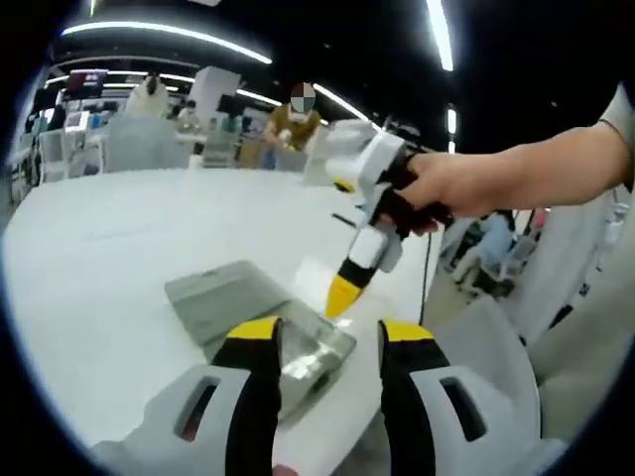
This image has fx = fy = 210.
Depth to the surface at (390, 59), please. 262.0 centimetres.
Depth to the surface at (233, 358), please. 6.9 centimetres.
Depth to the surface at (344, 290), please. 18.3 centimetres.
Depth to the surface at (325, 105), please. 404.5 centimetres.
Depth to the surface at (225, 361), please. 6.6 centimetres.
